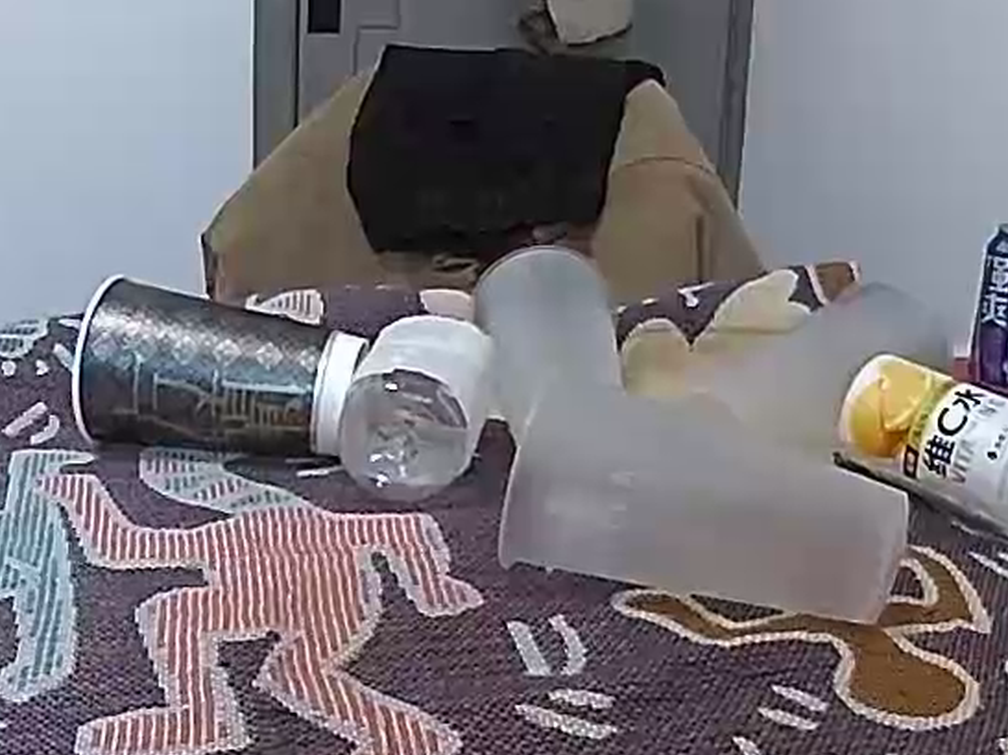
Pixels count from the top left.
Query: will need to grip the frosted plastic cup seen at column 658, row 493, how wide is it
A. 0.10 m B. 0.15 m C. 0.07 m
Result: C
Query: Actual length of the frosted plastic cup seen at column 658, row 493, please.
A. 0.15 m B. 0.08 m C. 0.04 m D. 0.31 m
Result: A
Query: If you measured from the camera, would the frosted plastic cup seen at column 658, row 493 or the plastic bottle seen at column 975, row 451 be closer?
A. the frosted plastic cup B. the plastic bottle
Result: A
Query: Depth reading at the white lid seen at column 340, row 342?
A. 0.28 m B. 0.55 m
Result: B
